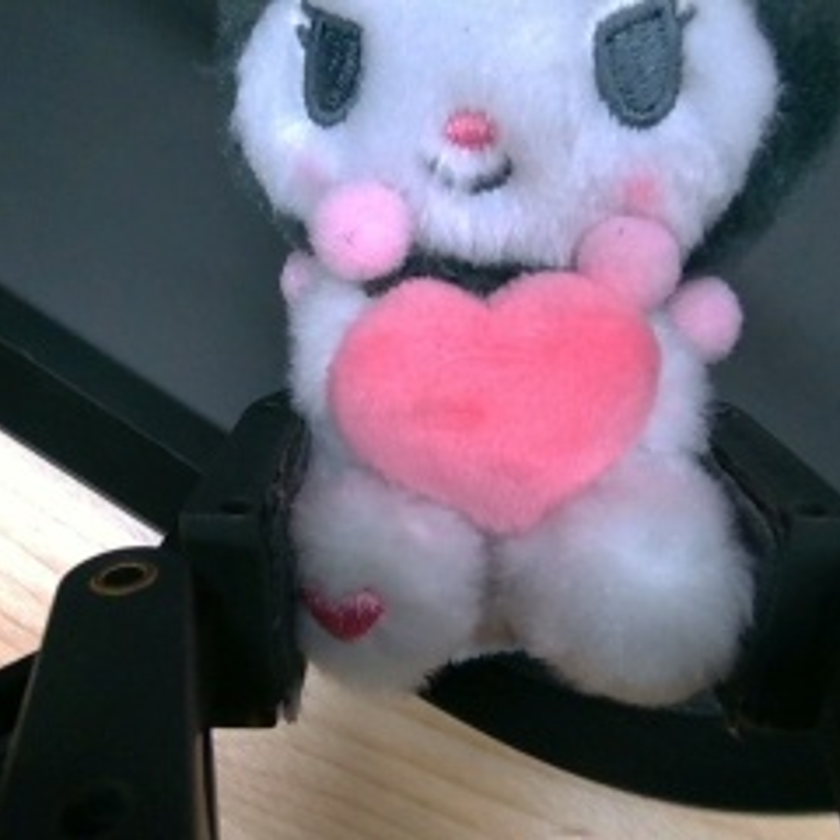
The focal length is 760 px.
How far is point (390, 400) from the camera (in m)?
0.063
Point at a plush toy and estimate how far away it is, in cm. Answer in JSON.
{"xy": [505, 148], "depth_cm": 6.2}
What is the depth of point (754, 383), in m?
0.127
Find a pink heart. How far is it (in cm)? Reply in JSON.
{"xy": [491, 393], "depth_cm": 6.2}
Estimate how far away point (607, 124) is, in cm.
6.0
